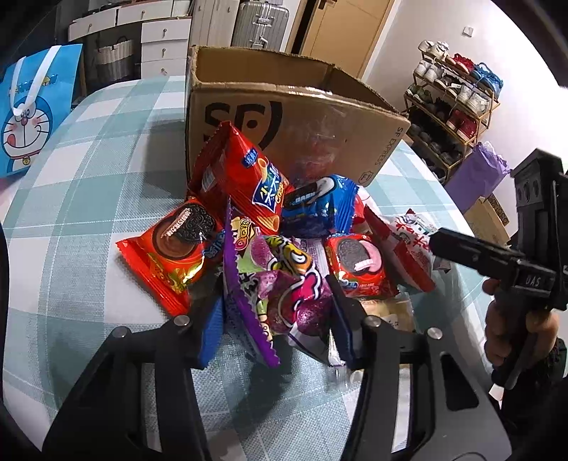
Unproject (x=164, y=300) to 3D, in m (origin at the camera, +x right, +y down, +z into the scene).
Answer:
(-0.083, 0.058, 0.139)

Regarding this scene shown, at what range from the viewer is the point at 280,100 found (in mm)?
157

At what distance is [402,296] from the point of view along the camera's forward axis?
0.626 feet

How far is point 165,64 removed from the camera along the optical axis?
125.4 centimetres

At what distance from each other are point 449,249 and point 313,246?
0.360 feet

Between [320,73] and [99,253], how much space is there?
39.8 cm

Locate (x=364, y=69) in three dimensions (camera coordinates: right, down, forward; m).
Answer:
(1.182, -2.073, 2.260)

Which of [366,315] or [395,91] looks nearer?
[366,315]

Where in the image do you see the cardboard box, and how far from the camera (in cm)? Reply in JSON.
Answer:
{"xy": [284, 117], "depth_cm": 17.1}

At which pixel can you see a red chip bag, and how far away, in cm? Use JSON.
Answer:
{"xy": [245, 177], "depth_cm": 15.6}

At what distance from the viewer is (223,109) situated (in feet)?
0.488

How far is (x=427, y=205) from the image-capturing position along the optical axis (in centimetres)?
32.9

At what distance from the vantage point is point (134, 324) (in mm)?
130

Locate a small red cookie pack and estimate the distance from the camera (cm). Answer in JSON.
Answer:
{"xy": [358, 266], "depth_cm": 17.6}

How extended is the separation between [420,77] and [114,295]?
2225 millimetres

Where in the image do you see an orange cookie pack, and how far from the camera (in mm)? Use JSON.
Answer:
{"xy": [174, 244], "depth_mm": 147}

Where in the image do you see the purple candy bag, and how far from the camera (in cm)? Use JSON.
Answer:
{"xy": [280, 283], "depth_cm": 10.2}

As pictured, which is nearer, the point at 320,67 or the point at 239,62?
the point at 239,62

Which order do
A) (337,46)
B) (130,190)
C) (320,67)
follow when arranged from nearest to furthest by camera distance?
(130,190) < (320,67) < (337,46)

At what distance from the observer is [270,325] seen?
98mm

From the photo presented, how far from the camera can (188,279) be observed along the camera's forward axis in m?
0.140

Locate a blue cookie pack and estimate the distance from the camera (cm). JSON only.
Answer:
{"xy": [316, 205], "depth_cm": 17.7}

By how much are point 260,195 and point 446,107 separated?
2061mm
